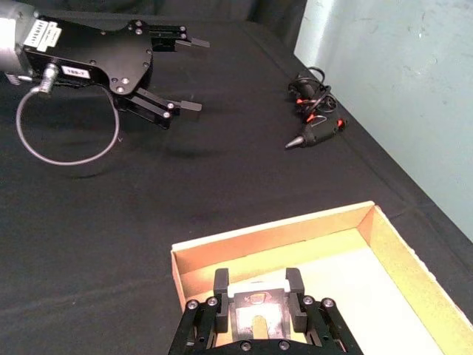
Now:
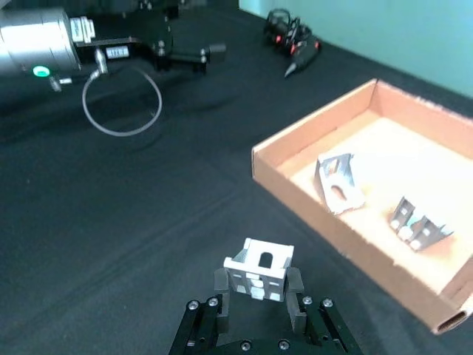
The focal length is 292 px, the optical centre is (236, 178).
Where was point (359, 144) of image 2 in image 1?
[321, 274]
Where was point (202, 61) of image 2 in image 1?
[165, 115]
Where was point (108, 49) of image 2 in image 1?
[64, 66]
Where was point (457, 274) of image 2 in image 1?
out of view
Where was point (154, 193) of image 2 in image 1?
[55, 242]
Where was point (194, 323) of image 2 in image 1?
on the gripper
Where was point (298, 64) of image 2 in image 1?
[306, 139]
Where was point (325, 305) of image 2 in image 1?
on the gripper
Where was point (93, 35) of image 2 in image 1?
[52, 45]
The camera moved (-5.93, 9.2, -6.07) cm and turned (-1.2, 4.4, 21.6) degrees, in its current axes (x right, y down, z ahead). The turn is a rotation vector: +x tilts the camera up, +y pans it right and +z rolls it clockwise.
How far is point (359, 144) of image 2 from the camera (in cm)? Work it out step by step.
In image 1: (321, 274)
Lens distortion: small
Without the rotation = (321, 274) rotated by (1.2, -4.4, -21.6) degrees = (324, 233)
Shift in y = 233 − 144 = 89 px
Pixels from centre = 233 − 178 = 55 px
Depth = (focal length × move down − pixels from centre × move ahead) ÷ shift = (292 × 9.2 − 55 × (-6.07)) ÷ 89 = (2686.4 − (-333.85)) ÷ 89 = 3020.25 ÷ 89 = 33.9 cm
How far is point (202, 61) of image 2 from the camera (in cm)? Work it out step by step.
In image 1: (165, 115)
Lens distortion: small
Without the rotation = (165, 115) rotated by (1.2, -4.4, -21.6) degrees = (121, 143)
Shift in y = 143 − 61 = 82 px
Pixels from centre = 143 − 178 = -35 px
Depth = (focal length × move down − pixels from centre × move ahead) ÷ shift = (292 × 9.2 − (-35) × (-6.07)) ÷ 82 = (2686.4 − 212.45) ÷ 82 = 2473.95 ÷ 82 = 30.2 cm
